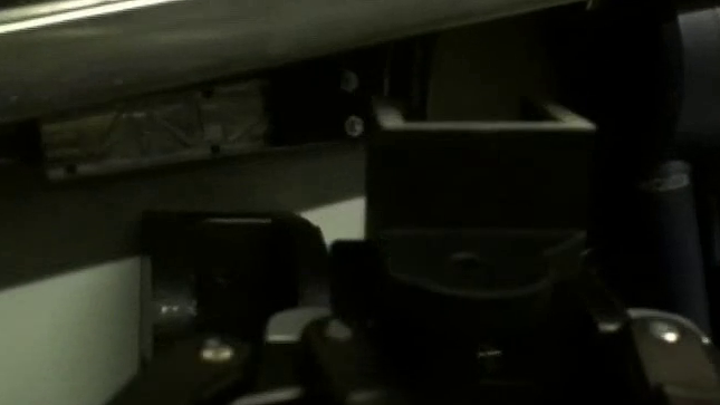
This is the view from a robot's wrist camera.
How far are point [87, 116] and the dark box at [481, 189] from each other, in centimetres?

10.7 centimeters

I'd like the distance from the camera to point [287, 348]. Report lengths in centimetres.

12.7 centimeters

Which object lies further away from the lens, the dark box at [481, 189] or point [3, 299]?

point [3, 299]

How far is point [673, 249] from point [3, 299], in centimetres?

18.6 centimeters

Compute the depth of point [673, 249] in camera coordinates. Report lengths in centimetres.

23.9 centimeters

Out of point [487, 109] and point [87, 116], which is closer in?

point [87, 116]

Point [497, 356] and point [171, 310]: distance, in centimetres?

8.9 centimeters

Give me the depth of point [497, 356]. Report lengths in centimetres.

13.9 centimeters

